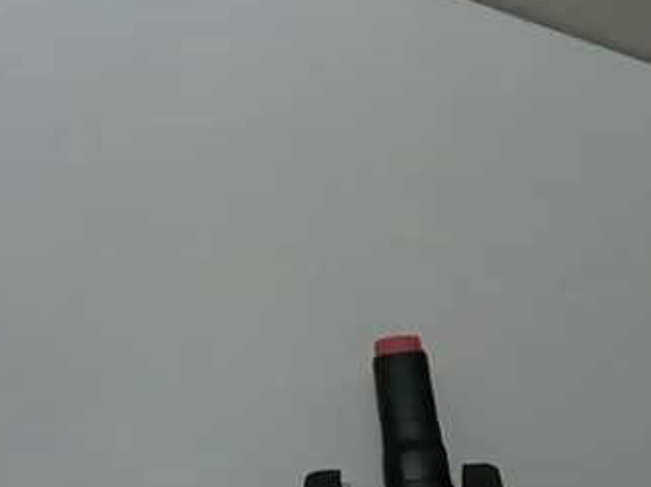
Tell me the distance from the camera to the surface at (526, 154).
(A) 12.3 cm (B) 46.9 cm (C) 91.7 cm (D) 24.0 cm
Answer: D
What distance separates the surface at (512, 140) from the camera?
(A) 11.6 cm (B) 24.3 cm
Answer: B
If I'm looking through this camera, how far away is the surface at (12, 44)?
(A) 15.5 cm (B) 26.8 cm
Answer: B
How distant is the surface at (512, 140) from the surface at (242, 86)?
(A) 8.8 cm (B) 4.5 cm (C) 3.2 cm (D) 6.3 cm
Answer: A
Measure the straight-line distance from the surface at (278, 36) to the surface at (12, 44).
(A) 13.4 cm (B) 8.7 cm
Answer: B
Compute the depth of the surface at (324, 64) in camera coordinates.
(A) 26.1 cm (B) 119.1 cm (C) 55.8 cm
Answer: A
